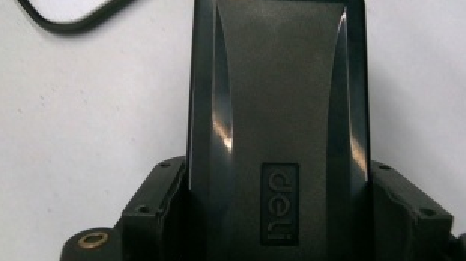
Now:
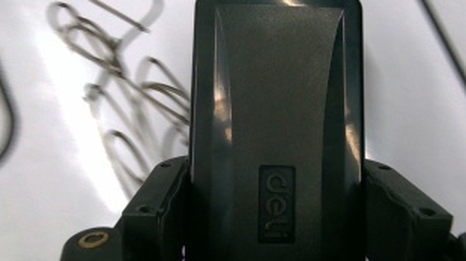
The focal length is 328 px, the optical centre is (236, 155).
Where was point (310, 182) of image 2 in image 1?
moved
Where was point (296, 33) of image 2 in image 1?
moved
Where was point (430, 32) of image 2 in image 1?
out of view
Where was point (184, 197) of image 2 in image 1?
on the gripper
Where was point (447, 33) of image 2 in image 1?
out of view
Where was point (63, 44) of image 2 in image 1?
out of view
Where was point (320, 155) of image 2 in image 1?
moved
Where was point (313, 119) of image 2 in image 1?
moved
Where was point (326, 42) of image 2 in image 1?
moved
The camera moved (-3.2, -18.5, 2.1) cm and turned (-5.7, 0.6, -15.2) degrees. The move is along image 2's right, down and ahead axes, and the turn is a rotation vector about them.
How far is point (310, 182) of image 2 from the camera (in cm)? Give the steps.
Same point in image 1: it moved, so can't triangulate
Depth by eye ≈ 7.9 cm
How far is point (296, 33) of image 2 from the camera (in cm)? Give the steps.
Same point in image 1: it moved, so can't triangulate
Depth by eye ≈ 8.2 cm
